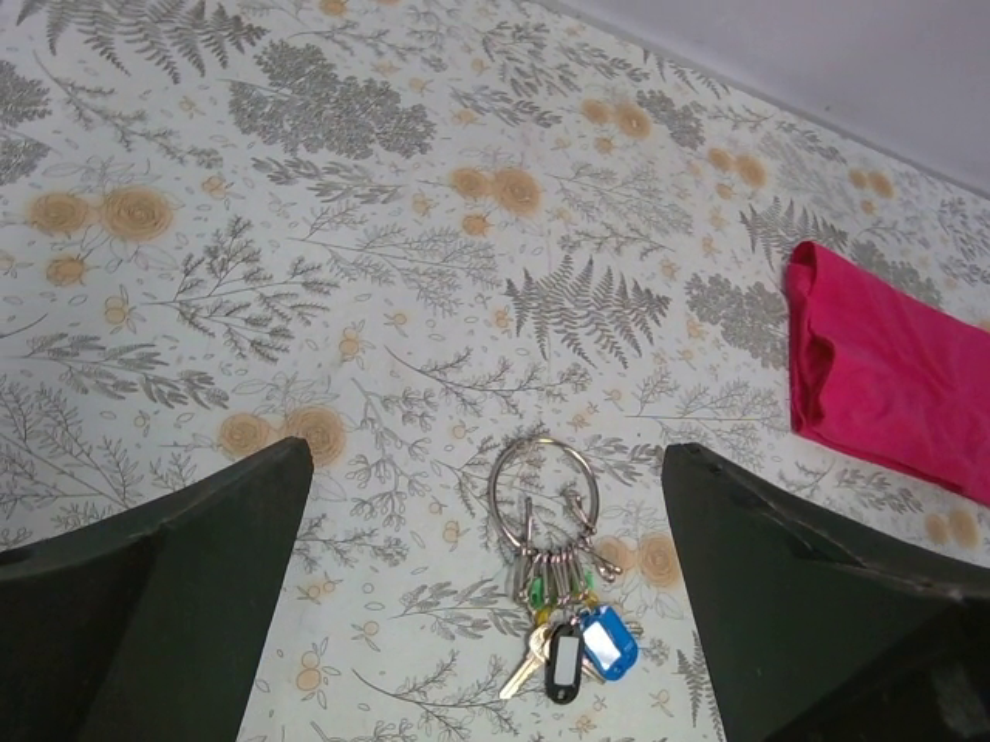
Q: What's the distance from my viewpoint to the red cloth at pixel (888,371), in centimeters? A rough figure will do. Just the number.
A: 57
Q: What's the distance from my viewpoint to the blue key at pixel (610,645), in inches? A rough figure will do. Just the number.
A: 16
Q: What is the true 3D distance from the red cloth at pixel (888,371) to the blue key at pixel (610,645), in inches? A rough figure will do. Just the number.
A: 15
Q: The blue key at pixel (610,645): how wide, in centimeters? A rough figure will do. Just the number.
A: 3
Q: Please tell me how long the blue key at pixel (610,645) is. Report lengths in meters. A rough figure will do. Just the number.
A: 0.05
